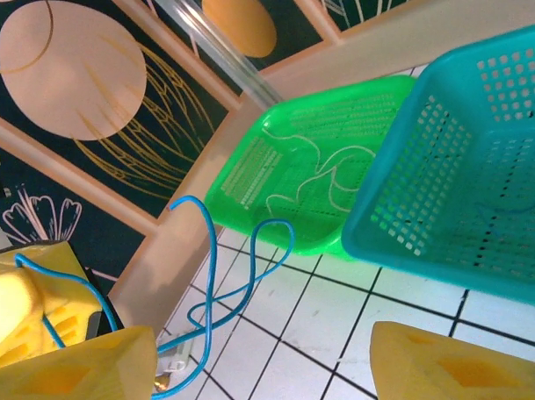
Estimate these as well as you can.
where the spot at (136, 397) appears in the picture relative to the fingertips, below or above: Below.
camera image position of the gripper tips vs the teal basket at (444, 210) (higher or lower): Lower.
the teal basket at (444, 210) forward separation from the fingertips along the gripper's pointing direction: 27.9 centimetres.
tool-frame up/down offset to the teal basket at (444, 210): 9.6 centimetres down.
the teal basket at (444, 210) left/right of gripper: Right.
